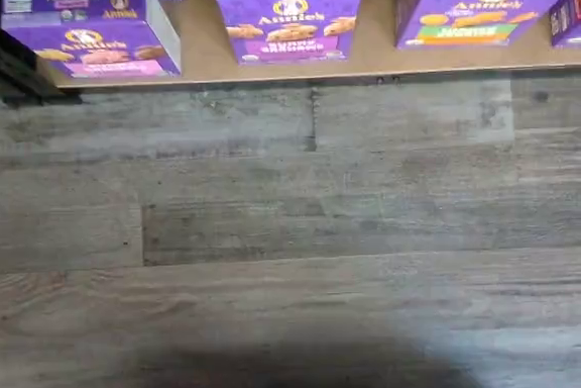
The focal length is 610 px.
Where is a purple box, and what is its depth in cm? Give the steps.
Position in the image: (288, 4)
Opposite edges: (220, 8), (358, 4)
Apparent size = √((358 - 220)² + (8 - 4)²) = 138 px
Actual size ≈ 13.6 cm
Distance = focal length · actual size / apparent size = 610 · 13.6 / 138 = 60.1 cm
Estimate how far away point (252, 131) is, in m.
0.830
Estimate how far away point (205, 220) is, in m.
0.820
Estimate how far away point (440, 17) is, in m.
0.655
